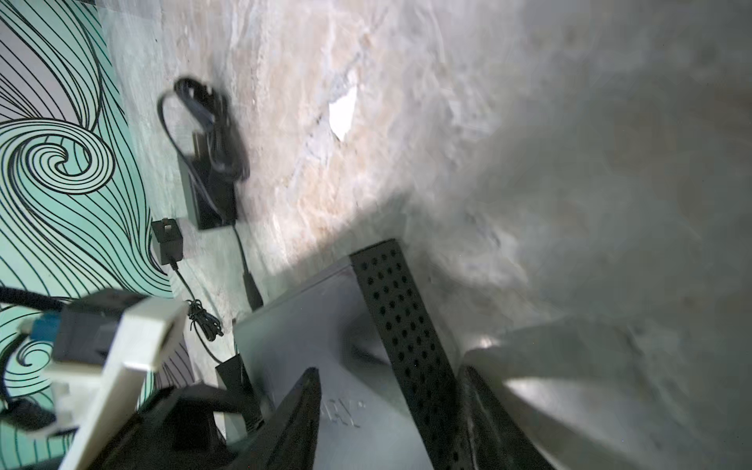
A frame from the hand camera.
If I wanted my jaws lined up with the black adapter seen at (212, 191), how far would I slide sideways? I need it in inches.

Approximately 5.0 inches to the left.

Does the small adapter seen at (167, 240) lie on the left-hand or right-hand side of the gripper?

Easy: left.

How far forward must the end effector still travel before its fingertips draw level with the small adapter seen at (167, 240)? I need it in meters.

Around 0.241 meters forward.

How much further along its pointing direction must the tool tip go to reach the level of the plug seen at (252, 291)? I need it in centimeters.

10.9 centimeters more.

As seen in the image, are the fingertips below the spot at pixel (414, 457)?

No.

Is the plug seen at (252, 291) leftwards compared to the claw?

Yes.

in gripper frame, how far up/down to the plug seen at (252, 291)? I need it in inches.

It's 1.9 inches down.

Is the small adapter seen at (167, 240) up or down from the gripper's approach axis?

You'd move down.

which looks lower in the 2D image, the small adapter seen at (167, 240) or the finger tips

In the 2D image, the finger tips appear lower than the small adapter seen at (167, 240).

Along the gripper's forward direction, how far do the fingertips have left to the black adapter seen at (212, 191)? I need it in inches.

Looks like 5.0 inches.

